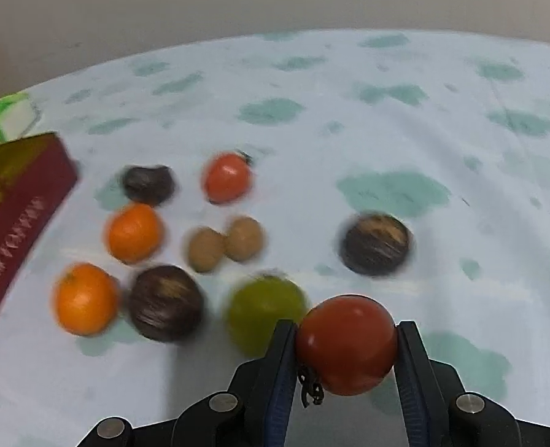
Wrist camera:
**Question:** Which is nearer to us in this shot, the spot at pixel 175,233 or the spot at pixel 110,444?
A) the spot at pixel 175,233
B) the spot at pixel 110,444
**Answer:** B) the spot at pixel 110,444

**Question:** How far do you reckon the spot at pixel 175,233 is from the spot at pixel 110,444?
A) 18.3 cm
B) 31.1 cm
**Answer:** A) 18.3 cm

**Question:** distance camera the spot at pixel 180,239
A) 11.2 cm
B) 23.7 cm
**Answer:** B) 23.7 cm

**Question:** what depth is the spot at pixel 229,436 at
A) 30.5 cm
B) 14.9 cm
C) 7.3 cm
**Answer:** C) 7.3 cm

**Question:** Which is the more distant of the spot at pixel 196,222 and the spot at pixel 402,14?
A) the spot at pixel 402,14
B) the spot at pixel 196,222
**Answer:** A) the spot at pixel 402,14

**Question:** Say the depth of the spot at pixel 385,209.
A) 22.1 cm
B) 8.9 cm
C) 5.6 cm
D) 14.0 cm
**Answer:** A) 22.1 cm

